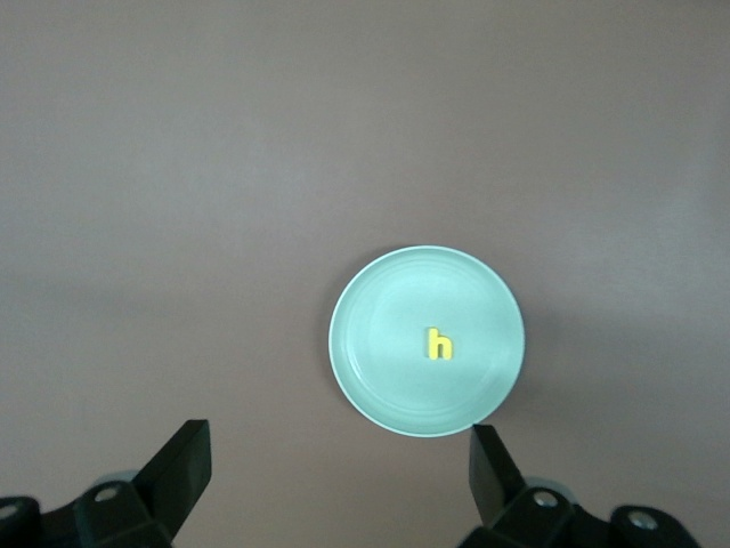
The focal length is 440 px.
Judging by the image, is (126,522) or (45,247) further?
(45,247)

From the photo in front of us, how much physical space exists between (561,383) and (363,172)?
313 millimetres

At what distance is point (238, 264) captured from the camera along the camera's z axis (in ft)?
1.58

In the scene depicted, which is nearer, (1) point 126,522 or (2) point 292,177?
(1) point 126,522

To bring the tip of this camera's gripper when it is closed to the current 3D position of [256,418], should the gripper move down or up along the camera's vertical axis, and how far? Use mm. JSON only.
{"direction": "down", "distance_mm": 94}

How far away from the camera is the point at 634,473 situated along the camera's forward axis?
483 mm

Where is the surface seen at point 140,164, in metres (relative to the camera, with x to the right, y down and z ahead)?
(-0.247, -0.124, 0.477)

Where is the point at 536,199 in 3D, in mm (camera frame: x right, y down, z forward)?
(178, -84, 466)

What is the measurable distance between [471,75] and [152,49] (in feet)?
1.12

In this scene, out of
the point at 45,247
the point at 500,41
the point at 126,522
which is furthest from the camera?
the point at 45,247

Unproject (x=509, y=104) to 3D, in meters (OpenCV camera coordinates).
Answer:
(0.147, -0.183, 0.461)

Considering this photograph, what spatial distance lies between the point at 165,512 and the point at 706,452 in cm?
57.1

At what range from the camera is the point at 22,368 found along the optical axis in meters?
0.50

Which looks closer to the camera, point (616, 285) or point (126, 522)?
point (126, 522)

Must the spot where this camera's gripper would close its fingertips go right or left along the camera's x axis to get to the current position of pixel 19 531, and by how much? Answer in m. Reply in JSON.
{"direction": "left", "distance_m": 0.064}

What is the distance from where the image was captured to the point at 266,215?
1.564 feet

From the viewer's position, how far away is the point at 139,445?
0.50 metres

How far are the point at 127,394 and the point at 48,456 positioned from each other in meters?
0.12

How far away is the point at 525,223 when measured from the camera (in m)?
0.47

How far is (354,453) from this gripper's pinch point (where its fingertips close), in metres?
0.35

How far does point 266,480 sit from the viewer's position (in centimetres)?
49.8

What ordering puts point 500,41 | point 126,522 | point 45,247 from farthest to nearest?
1. point 45,247
2. point 500,41
3. point 126,522

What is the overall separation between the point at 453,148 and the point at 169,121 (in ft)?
1.00

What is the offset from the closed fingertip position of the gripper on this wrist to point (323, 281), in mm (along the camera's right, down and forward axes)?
(-39, -60, 316)

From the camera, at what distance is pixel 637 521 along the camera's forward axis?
0.312ft

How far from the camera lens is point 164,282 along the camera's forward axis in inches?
19.11

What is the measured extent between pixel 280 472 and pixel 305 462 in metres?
0.03
